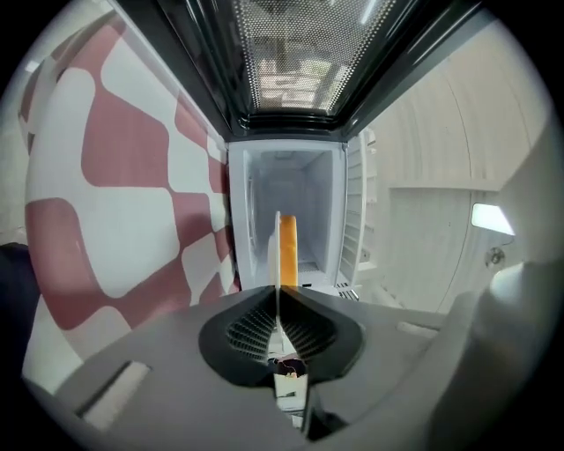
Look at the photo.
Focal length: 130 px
Where along the depth axis is the spot at pixel x=387, y=186, counting from the camera? 6 feet
is the spot at pixel x=192, y=242 behind the spot at pixel x=390, y=156 depth-wise
(Y/N) N
Could you estimate how much farther the spot at pixel x=360, y=296 is from the camera than the spot at pixel x=198, y=273? 7 feet
From the spot at pixel x=218, y=230, how far is the spot at pixel x=358, y=225? 5 feet
Distance of the spot at pixel x=358, y=225 from the lens? 5 feet
